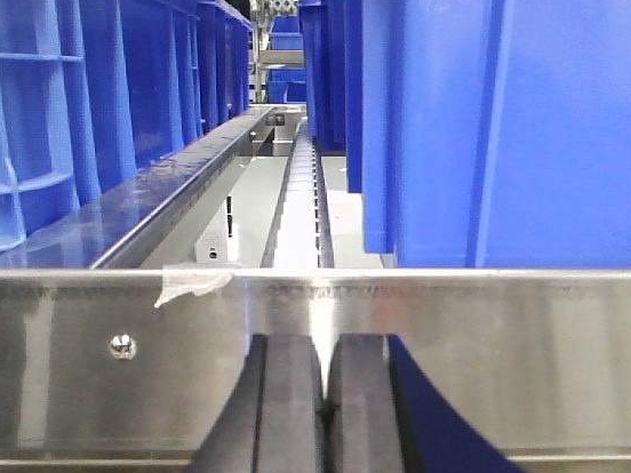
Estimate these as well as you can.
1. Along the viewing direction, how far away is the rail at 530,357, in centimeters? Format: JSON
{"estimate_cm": 20}
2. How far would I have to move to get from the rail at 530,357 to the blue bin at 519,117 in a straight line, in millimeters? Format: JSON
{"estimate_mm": 85}
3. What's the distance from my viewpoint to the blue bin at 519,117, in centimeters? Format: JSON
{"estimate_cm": 19}
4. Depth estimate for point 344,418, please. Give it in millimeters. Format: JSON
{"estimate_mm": 88}
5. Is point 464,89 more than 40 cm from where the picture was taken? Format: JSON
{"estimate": false}
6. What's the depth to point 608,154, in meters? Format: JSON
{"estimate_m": 0.19}
